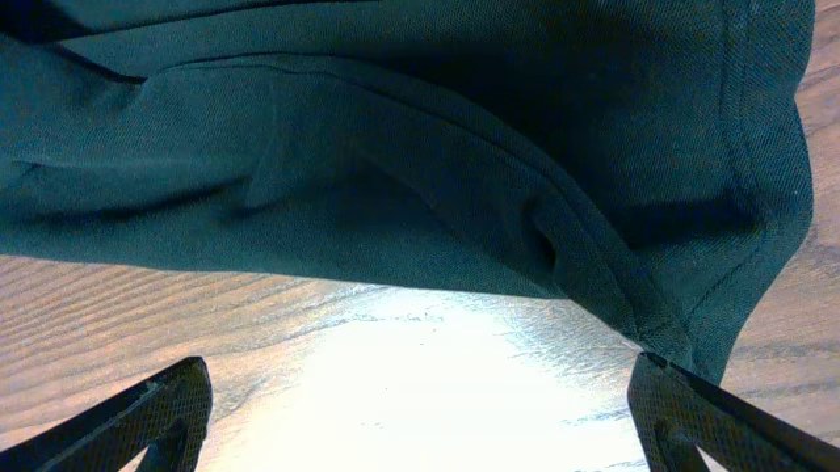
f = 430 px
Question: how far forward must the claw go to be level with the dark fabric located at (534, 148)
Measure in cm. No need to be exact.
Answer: approximately 8 centimetres

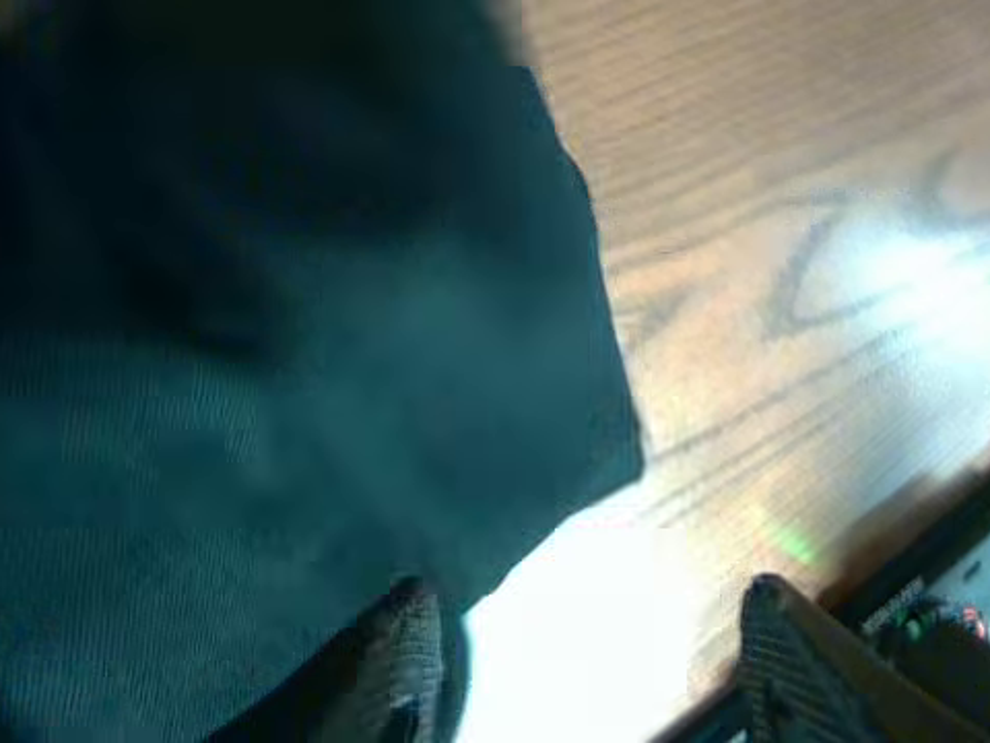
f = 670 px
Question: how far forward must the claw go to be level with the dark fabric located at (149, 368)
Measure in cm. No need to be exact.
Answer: approximately 7 centimetres

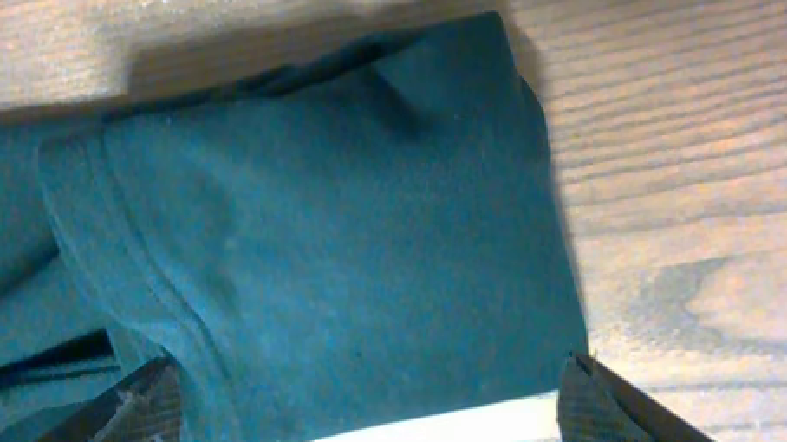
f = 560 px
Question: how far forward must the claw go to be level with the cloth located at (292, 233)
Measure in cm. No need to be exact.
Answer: approximately 9 centimetres

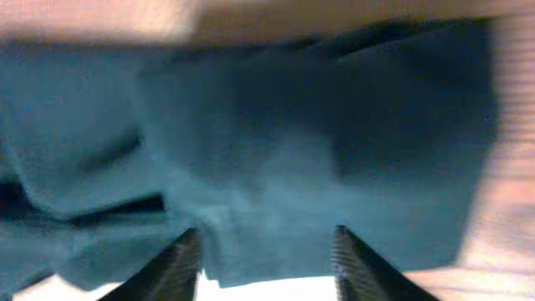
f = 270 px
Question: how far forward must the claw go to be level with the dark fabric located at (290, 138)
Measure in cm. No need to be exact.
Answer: approximately 6 centimetres

